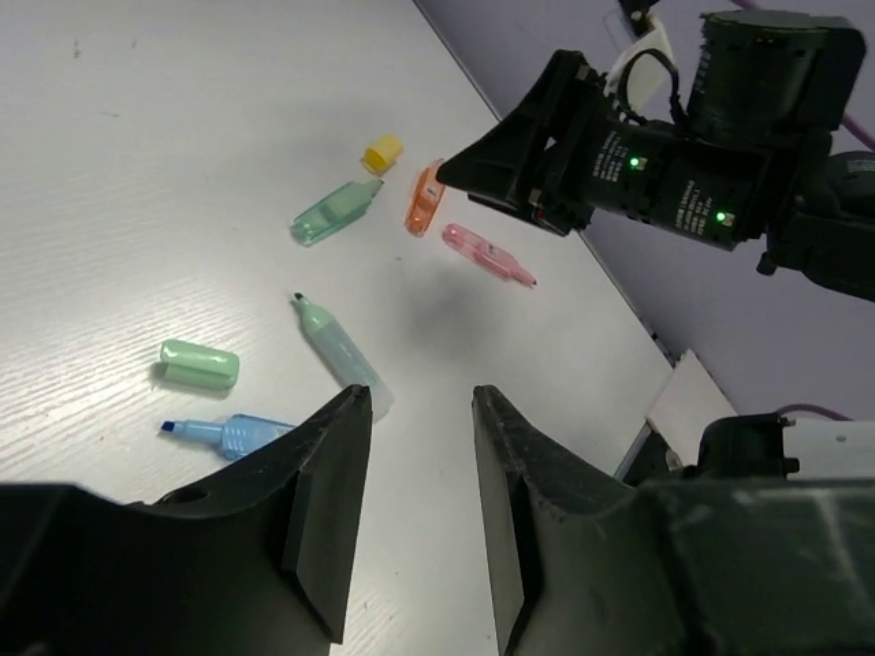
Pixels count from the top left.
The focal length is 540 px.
<question>Find the true width of the green cap seen at (196, 365). Measure in centimeters. Number only.</question>
<answer>2.3</answer>
<question>longest dimension the green cap seen at (196, 365)
Measure in centimeters. Number only.</question>
<answer>4.3</answer>
<question>Which is farther from the spot the photo was taken from, the yellow cap seen at (384, 151) or the blue pen seen at (244, 433)?</question>
<answer>yellow cap</answer>
